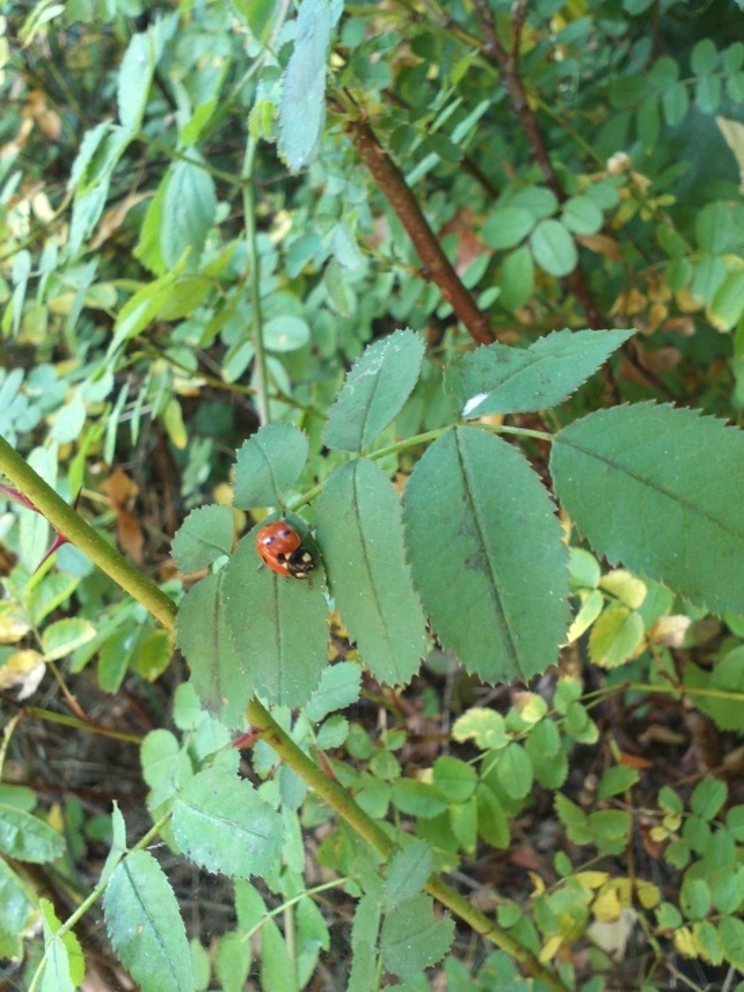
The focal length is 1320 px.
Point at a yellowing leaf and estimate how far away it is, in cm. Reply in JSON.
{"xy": [615, 637], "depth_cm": 22.7}
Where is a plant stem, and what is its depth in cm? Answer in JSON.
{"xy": [418, 231], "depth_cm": 24.0}
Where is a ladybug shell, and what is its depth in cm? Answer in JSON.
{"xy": [283, 550], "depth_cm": 16.5}
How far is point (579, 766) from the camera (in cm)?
31.2
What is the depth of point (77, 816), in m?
0.297
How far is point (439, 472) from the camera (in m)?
0.158
